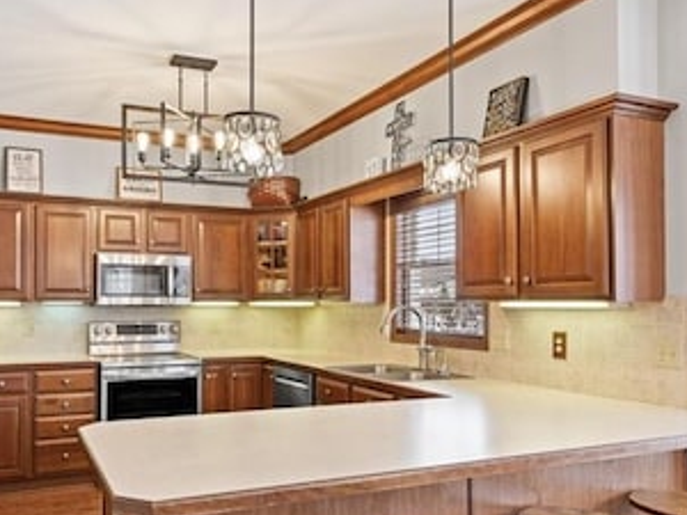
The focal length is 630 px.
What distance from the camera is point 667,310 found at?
283 cm

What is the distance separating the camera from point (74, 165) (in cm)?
493

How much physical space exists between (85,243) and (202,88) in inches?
67.2

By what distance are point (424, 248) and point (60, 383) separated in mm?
2783

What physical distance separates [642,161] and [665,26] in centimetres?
62

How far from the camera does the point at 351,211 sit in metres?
4.60

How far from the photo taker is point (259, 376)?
199 inches

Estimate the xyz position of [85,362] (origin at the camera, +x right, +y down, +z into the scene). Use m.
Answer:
(-1.96, 0.80, 4.47)

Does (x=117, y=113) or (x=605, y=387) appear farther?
(x=117, y=113)

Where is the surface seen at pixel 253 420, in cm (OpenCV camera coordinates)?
(-36, 62, 234)

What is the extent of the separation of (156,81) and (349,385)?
2288 millimetres

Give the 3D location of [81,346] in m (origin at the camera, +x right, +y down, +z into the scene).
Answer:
(-2.25, 0.76, 5.05)

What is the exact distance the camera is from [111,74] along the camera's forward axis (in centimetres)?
384

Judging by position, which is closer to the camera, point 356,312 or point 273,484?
point 273,484

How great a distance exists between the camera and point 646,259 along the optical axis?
2.80 m

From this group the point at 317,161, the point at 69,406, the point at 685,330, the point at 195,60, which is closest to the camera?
the point at 685,330

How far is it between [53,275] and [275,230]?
191 centimetres

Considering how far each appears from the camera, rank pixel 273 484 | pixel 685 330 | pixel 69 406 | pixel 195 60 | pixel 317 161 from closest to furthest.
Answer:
pixel 273 484 → pixel 685 330 → pixel 195 60 → pixel 69 406 → pixel 317 161

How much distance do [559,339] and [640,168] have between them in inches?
36.4

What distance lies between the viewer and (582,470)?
7.60 feet

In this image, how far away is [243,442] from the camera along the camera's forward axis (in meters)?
1.96

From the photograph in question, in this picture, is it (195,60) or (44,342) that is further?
(44,342)

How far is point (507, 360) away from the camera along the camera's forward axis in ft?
11.9
